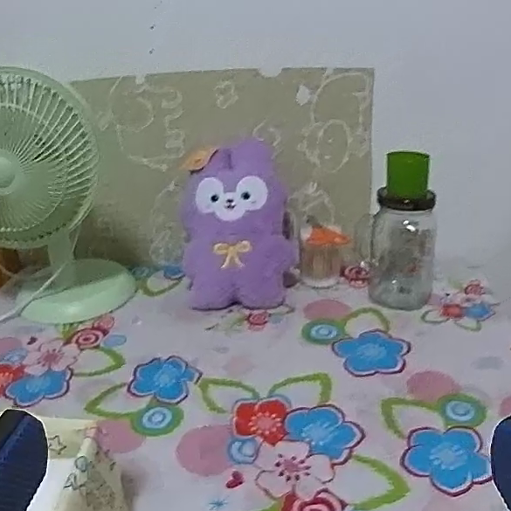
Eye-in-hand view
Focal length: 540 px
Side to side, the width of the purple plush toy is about 12.6 cm.
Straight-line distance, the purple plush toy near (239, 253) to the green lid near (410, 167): 22.7 cm.
